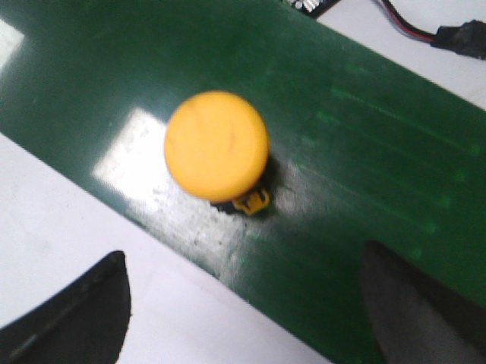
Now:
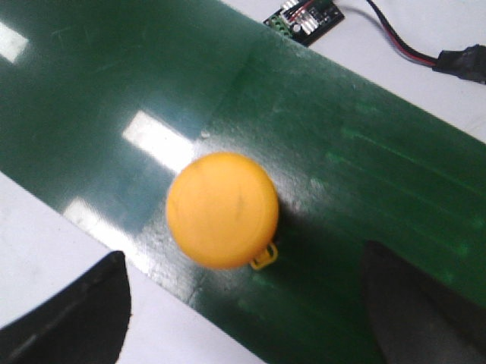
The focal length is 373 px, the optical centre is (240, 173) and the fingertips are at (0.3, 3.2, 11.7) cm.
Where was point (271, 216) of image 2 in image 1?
[261, 154]
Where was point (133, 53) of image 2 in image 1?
[129, 18]
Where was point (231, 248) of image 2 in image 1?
[223, 180]
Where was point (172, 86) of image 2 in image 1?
[168, 50]
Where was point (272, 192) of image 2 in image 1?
[263, 133]
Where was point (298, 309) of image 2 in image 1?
[290, 261]
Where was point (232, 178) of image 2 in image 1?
[225, 115]
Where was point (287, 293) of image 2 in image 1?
[279, 245]
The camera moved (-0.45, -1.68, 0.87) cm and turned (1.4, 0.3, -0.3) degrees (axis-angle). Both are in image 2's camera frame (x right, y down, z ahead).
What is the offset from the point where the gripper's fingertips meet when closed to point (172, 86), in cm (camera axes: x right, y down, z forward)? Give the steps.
In image 1: (168, 50)
Lens distortion: small
Corrected for the turn = (168, 50) rotated by (-1.4, -0.3, 0.3) degrees = (167, 60)
Parallax in y = 60 - 86 = -26 px
Pixels from centre = 60 - 173 = -113 px
Depth = (focal length · move down - pixels from centre · move ahead) / parallax = (373 · (-1.68) - (-113) · 0.87) / (-26) = (-626.64 - (-98.31)) / (-26) = -528.33 / (-26) = 20.3 cm
Right of the camera = (x - centre x) · depth / focal length = (172 - 240) · 20.3 / 373 = -3.7 cm
Down from the camera = (y - centre y) · depth / focal length = (86 - 173) · 20.3 / 373 = -4.7 cm
From the fingertips = (right, down, depth) - fingertips = (-3.7, -4.7, 20.3) - (0.3, 3.2, 11.7) = (-4.0, -7.9, 8.6) cm
Between the fingers? no
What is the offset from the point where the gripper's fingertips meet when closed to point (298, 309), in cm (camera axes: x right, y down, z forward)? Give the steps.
In image 1: (290, 261)
Lens distortion: small
Corrected for the turn = (290, 261) rotated by (-1.4, -0.3, 0.3) degrees = (288, 271)
Parallax in y = 271 - 309 = -38 px
Pixels from centre = 271 - 173 = 98 px
Depth = (focal length · move down - pixels from centre · move ahead) / parallax = (373 · (-1.68) - 98 · 0.87) / (-38) = (-626.64 - 85.26) / (-38) = -711.9 / (-38) = 18.7 cm
Right of the camera = (x - centre x) · depth / focal length = (298 - 240) · 18.7 / 373 = 2.9 cm
Down from the camera = (y - centre y) · depth / focal length = (309 - 173) · 18.7 / 373 = 6.8 cm
From the fingertips = (right, down, depth) - fingertips = (2.9, 6.8, 18.7) - (0.3, 3.2, 11.7) = (2.6, 3.6, 7.0) cm
Between the fingers? no
